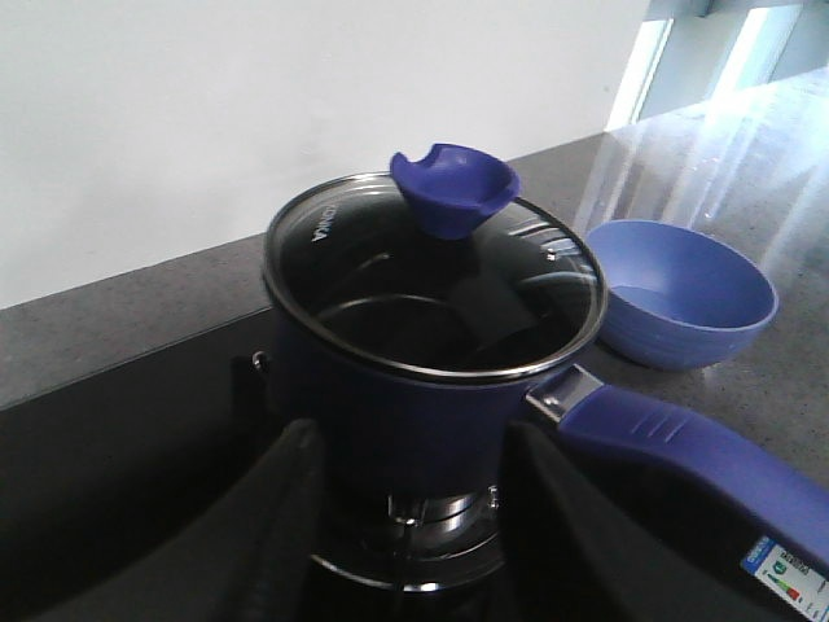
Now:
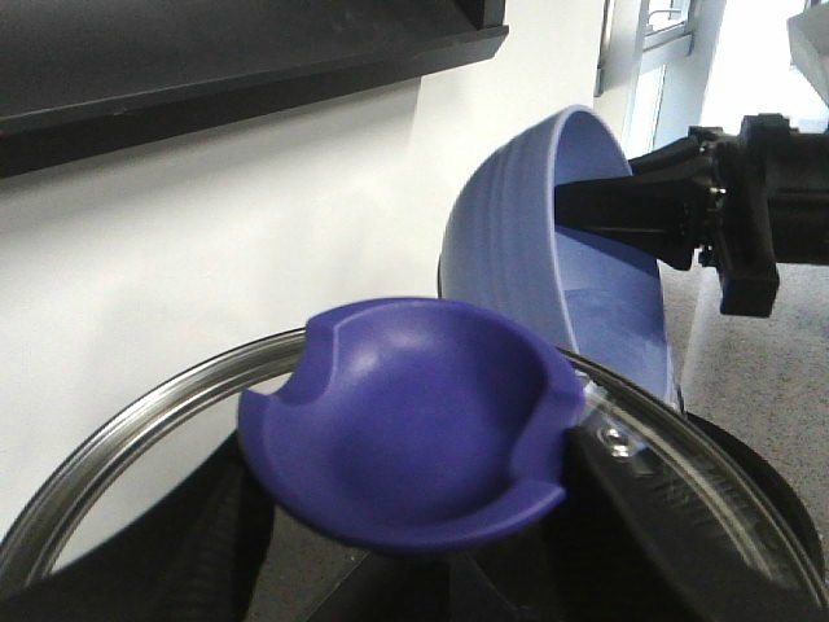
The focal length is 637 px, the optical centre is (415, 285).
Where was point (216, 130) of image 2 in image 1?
out of view
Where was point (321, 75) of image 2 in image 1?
out of view
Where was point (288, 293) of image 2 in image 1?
[238, 57]
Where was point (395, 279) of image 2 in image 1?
[366, 89]
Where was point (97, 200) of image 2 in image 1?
out of view
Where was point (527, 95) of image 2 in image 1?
out of view
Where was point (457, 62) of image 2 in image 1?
out of view
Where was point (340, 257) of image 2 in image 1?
[302, 40]
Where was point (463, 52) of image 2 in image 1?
out of view
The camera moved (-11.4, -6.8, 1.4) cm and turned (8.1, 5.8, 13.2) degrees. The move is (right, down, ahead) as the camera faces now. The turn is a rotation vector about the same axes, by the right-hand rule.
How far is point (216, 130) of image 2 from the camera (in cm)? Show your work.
In image 1: out of view, so can't triangulate
Depth by eye ≈ 37.6 cm
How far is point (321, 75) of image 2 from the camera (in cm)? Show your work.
In image 1: out of view, so can't triangulate
Depth by eye ≈ 34.3 cm
